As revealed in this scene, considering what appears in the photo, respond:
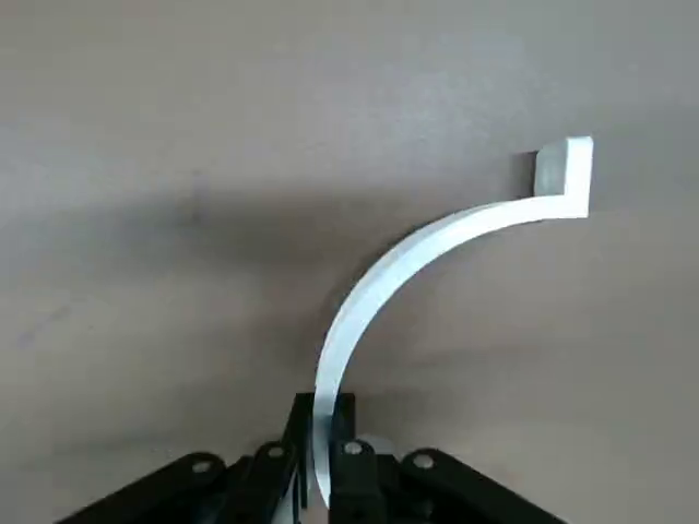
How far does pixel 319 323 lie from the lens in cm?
17.0

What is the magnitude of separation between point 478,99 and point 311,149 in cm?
6.3

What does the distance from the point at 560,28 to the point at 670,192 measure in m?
0.073

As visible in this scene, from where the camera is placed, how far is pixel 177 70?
15.0cm

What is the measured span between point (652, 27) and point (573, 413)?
148 millimetres

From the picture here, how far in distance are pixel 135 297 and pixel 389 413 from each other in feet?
0.374

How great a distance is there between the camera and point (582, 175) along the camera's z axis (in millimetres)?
131

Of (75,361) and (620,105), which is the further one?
(75,361)

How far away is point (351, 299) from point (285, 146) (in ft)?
0.202

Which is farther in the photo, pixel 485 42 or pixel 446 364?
pixel 446 364

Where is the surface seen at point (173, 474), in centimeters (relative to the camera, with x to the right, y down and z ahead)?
(-4.2, 5.0, 10.0)

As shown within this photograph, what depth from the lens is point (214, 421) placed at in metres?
0.180

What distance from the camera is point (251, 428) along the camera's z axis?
18.0 cm

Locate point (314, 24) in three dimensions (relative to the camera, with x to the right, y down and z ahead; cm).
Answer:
(-1.3, -8.4, 14.7)

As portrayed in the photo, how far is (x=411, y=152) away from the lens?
155 millimetres

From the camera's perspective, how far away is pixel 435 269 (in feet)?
0.536

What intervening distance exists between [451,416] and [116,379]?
14.2 centimetres

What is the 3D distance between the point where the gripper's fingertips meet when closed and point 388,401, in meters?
0.032

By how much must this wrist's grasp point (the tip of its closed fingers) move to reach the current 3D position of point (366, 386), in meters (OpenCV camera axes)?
(0.015, -0.003, 0.020)

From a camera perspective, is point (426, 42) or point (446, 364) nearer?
point (426, 42)

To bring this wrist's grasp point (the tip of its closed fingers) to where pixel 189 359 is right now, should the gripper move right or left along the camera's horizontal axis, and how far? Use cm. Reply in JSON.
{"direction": "left", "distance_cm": 5.8}

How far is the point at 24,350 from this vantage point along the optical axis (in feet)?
0.572

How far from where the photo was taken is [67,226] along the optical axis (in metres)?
0.163

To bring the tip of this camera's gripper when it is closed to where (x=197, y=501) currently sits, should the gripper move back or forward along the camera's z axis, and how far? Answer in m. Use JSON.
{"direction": "back", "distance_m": 0.058}

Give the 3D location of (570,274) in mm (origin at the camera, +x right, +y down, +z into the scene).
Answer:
(86, 4, 164)
